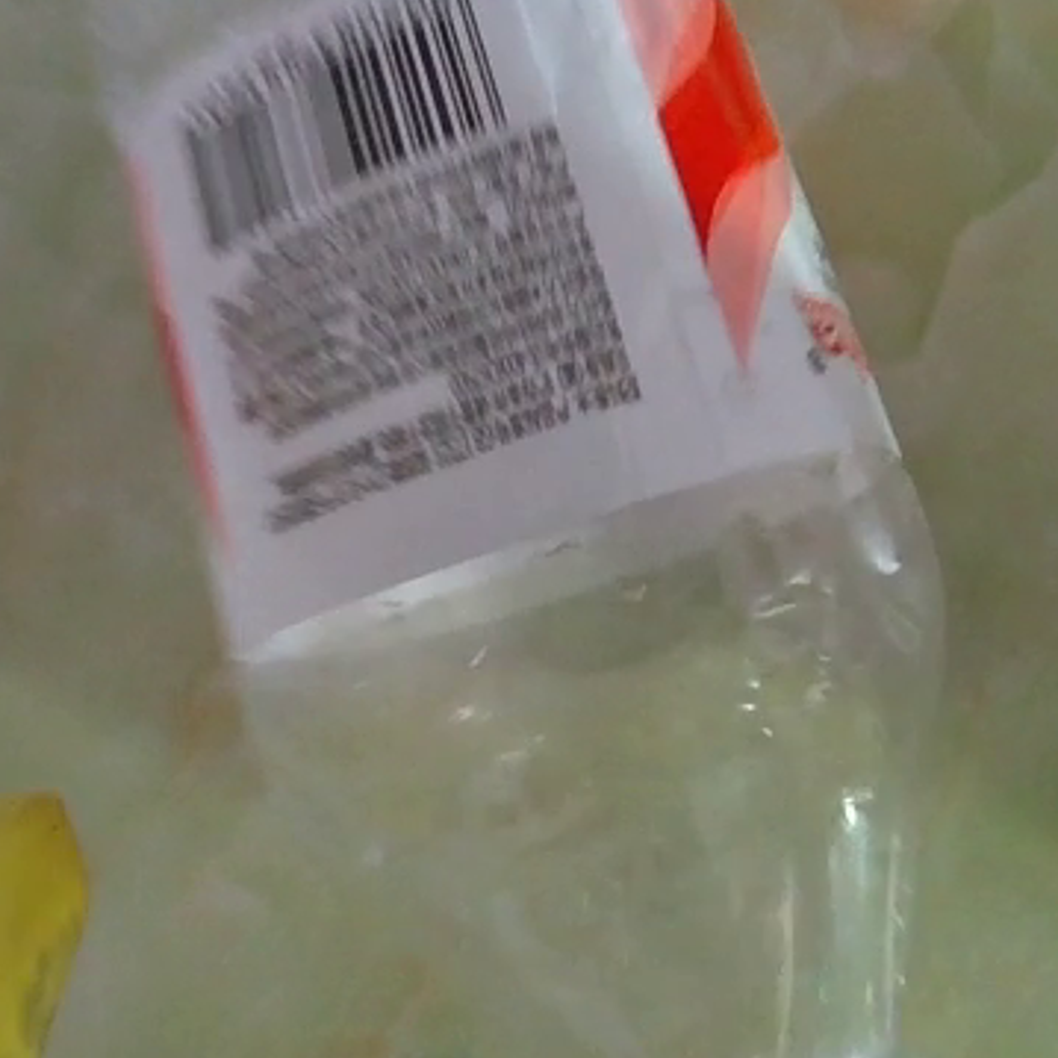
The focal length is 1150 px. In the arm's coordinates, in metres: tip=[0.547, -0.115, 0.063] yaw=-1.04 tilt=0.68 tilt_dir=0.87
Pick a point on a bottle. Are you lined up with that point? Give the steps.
Bottle: at (582, 369)
Where the gripper would land, going straight down: (743, 770)
Gap right in the image ≈ 0.000 m
Gap up in the image ≈ 0.035 m
Image right, in the arm's axes = (cos(yaw), sin(yaw)) = (cos(-1.04), sin(-1.04)) = (0.506, -0.862)
Image up, in the arm's axes = (-sin(yaw), cos(yaw)) = (0.862, 0.506)
Move = gap right * image right + gap up * image up = 0.000 * (0.506, -0.862) + 0.035 * (0.862, 0.506) = (0.030, 0.018) m
Target = tip + move = (0.547, -0.115) + (0.030, 0.018) = (0.577, -0.097) m
Distance to move = sqrt(0.030^2 + 0.018^2) = 0.035 m
Lined up (within 0.02 m)? 0.035 >= 0.02, so no
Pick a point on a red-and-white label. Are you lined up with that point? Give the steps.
Red-and-white label: at (496, 290)
Where the gripper would land, going straight down: (743, 770)
Gap right in the image ≈ -0.007 m
Gap up in the image ≈ 0.042 m
Image right, in the arm's axes = (cos(yaw), sin(yaw)) = (cos(-1.04), sin(-1.04)) = (0.506, -0.862)
Image up, in the arm's axes = (-sin(yaw), cos(yaw)) = (0.862, 0.506)
Move = gap right * image right + gap up * image up = -0.007 * (0.506, -0.862) + 0.042 * (0.862, 0.506) = (0.033, 0.027) m
Target = tip + move = (0.547, -0.115) + (0.033, 0.027) = (0.580, -0.088) m
Distance to move = sqrt(0.033^2 + 0.027^2) = 0.043 m
Lined up (within 0.02 m)? 0.043 >= 0.02, so no
